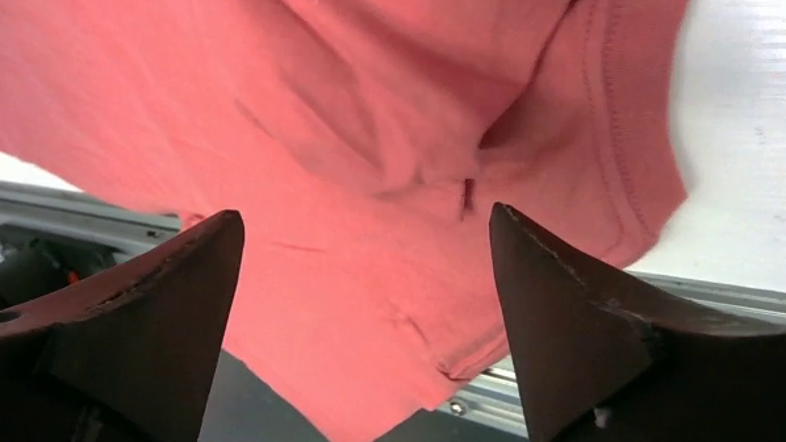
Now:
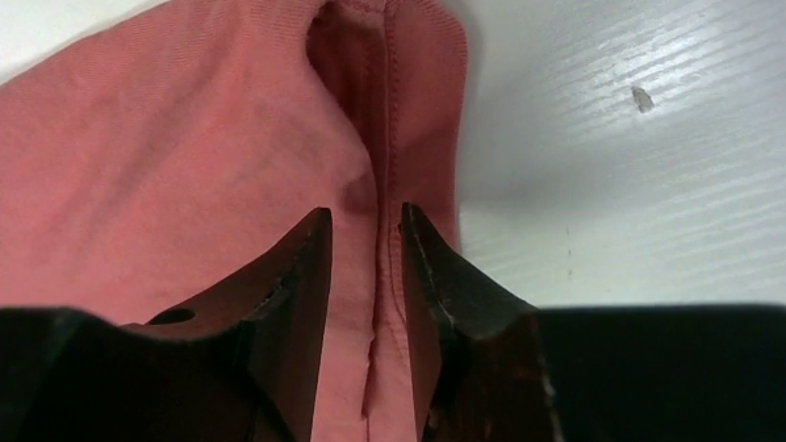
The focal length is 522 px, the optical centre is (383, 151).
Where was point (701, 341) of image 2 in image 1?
on the gripper
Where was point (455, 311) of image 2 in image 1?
on the gripper
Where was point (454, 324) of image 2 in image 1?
on the gripper
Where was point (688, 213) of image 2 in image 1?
out of view
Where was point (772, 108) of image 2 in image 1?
out of view
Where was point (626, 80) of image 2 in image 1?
out of view
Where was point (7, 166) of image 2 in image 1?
out of view
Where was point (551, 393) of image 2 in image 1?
on the gripper
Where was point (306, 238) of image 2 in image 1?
on the gripper
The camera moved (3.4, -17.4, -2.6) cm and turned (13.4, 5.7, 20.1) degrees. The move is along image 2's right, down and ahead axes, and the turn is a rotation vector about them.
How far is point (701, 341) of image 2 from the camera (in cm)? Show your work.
Match in image 1: it moves with the camera, so can't triangulate
Depth ≈ 3.3 cm
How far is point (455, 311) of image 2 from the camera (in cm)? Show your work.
Match in image 1: it moves with the camera, so can't triangulate
Depth ≈ 7.6 cm
